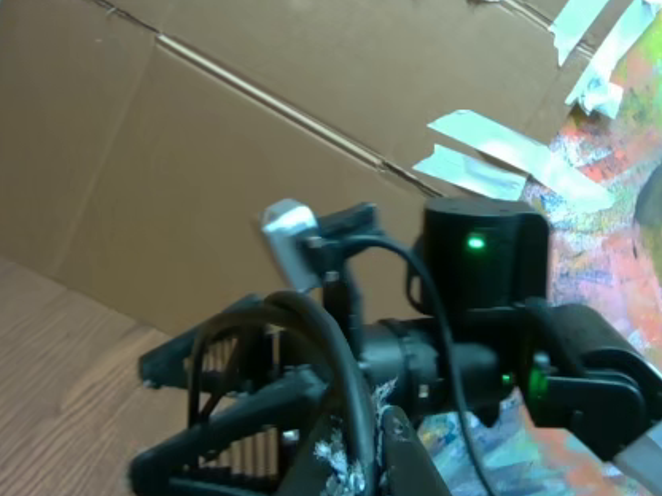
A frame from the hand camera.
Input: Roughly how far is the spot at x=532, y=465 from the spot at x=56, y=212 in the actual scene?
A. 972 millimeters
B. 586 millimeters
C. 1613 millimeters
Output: A.
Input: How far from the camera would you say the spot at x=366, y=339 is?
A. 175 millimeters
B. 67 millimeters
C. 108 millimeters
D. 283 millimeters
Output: D.
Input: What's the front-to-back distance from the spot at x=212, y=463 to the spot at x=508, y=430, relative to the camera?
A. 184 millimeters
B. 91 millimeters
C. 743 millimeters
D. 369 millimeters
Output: C.
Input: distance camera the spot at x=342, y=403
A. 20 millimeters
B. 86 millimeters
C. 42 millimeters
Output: B.
